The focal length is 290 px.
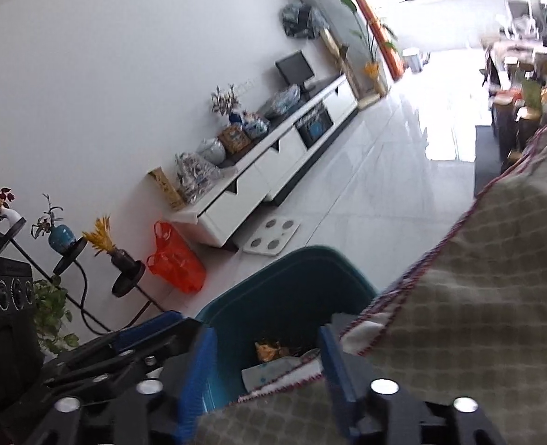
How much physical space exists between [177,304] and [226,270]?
35.1 centimetres

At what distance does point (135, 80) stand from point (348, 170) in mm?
1479

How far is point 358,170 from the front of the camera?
5.773 ft

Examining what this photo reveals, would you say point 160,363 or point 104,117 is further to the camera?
point 104,117

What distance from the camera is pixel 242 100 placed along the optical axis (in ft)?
6.704

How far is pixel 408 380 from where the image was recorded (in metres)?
0.111

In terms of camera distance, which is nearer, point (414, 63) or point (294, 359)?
point (294, 359)

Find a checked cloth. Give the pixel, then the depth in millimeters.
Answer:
[501, 311], 104 millimeters

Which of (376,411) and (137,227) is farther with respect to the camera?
(137,227)

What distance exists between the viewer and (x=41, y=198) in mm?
1139

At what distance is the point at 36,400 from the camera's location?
8.0cm

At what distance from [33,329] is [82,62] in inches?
70.67

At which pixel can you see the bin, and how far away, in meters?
(291, 283), 0.338 meters

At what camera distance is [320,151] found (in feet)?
7.121

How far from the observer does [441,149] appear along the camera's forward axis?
153.8 centimetres

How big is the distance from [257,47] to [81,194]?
1.821 metres

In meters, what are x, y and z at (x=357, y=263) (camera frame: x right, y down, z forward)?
(0.353, 0.168, 1.162)

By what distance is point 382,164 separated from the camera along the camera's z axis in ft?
5.554

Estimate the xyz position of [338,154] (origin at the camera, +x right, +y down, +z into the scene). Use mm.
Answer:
(482, -519, 2080)
